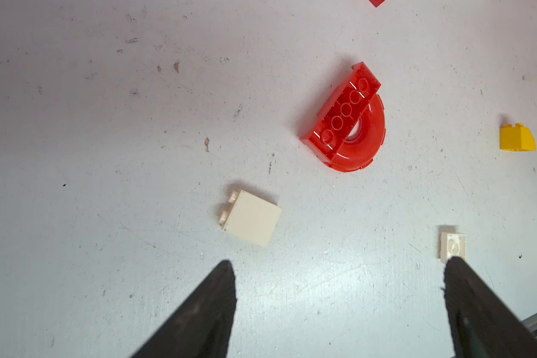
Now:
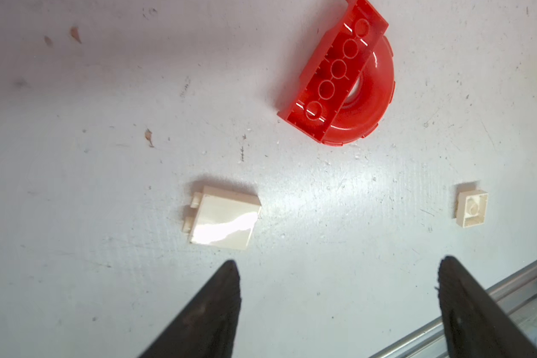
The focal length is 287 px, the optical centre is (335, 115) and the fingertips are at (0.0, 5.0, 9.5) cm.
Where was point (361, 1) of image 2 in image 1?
[362, 67]
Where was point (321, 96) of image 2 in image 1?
[333, 127]
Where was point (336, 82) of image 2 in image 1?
[344, 119]
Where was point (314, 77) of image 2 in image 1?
[328, 112]
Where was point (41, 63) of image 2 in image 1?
[151, 82]
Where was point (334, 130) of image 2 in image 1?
[339, 158]
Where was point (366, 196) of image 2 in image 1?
[363, 222]
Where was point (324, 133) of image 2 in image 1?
[332, 158]
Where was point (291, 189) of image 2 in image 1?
[303, 204]
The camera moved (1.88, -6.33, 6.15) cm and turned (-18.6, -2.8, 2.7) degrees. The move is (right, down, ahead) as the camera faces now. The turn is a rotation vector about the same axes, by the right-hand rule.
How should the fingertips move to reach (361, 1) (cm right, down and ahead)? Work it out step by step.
In image 1: (362, 67)
Lens distortion: small
With the camera's turn undone = (362, 67) rotated by (18.6, 2.8, -2.7) degrees = (375, -41)
Parallax in y = -41 - 1 = -42 px
Pixels from centre = -41 - 115 = -156 px
Depth = (focal length * move down - pixels from centre * move ahead) / parallax = (287 * (-6.33) - (-156) * 6.15) / (-42) = (-1816.71 - (-959.4)) / (-42) = -857.31 / (-42) = 20.4 cm
Right of the camera ≈ 1.8 cm
Down from the camera ≈ -7.6 cm
From the fingertips = (right, down, depth) - fingertips = (1.8, -7.6, 20.4) - (0.0, 5.0, 9.5) = (1.8, -12.6, 10.9) cm
Between the fingers? no
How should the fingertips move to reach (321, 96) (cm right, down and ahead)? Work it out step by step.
In image 1: (333, 127)
Lens distortion: small
With the camera's turn undone = (333, 127) rotated by (18.6, 2.8, -2.7) degrees = (346, 31)
Parallax in y = 31 - 96 = -65 px
Pixels from centre = 31 - 115 = -84 px
Depth = (focal length * move down - pixels from centre * move ahead) / parallax = (287 * (-6.33) - (-84) * 6.15) / (-65) = (-1816.71 - (-516.6)) / (-65) = -1300.11 / (-65) = 20.0 cm
Right of the camera = (x - centre x) * depth / focal length = (321 - 335) * 20.0 / 287 = -1.0 cm
Down from the camera = (y - centre y) * depth / focal length = (96 - 115) * 20.0 / 287 = -1.3 cm
From the fingertips = (right, down, depth) - fingertips = (-1.0, -1.3, 20.0) - (0.0, 5.0, 9.5) = (-1.0, -6.3, 10.5) cm
Between the fingers? no
